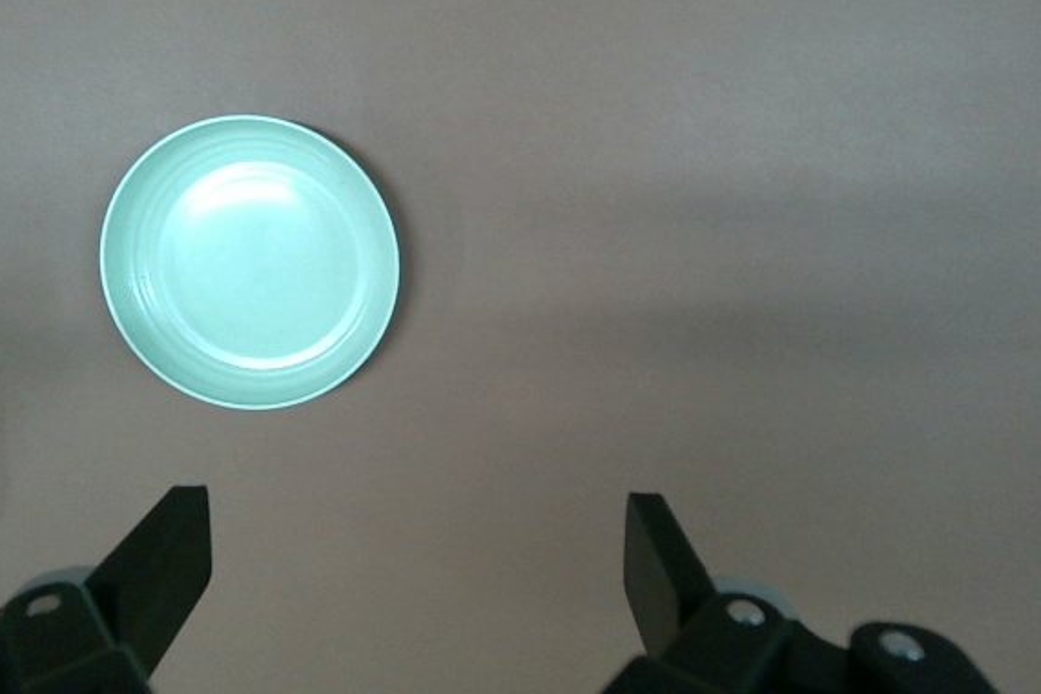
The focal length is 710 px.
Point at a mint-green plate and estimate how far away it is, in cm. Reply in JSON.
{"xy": [252, 266], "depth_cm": 49.1}
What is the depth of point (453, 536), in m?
0.53
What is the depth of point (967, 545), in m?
0.54
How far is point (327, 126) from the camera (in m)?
0.48
